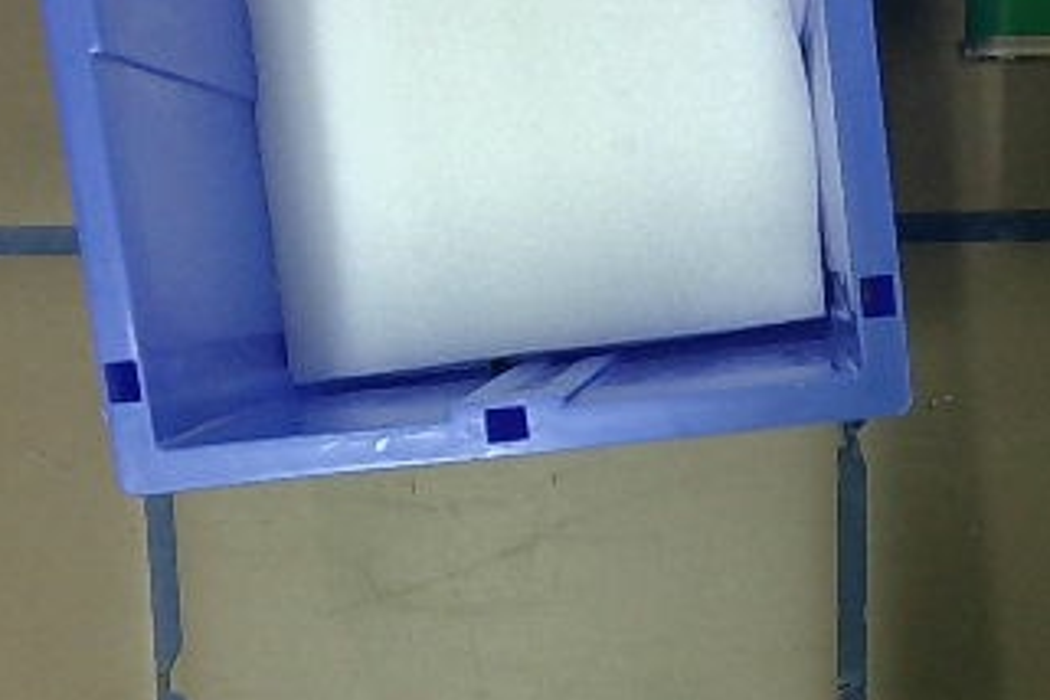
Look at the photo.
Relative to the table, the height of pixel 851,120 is 5.4 in.
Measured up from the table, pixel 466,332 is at 1.5 in.
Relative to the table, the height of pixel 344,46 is 1.5 in.
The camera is 20.0 in above the table.
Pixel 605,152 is 1.4 in above the table.
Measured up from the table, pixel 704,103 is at 1.4 in.
